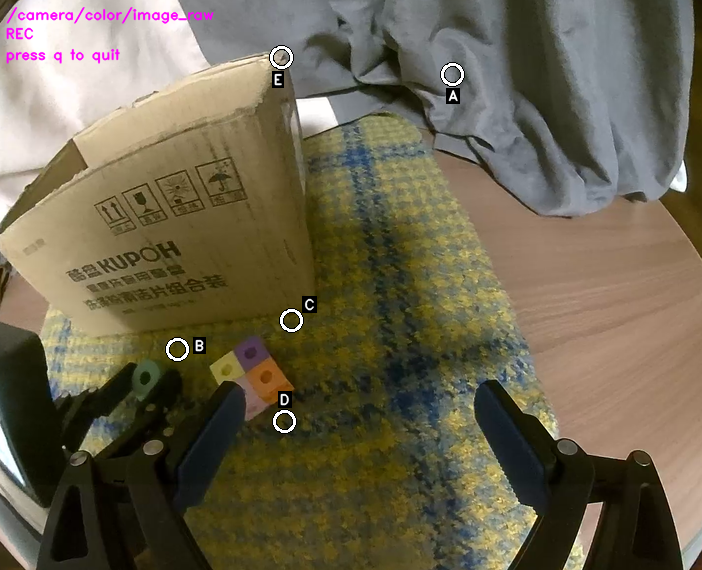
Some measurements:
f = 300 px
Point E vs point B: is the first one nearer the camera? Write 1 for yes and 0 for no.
1
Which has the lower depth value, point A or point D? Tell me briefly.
Comparing point A with point D, the nearer to the camera is point D.
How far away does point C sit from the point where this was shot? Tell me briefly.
From the viewpoint of this photo, point C is 21.3cm away.
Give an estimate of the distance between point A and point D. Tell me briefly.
A straight line from point A to point D would be 39.8cm long.
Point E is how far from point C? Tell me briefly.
The actual distance between point C and point E is close to 19.5cm.
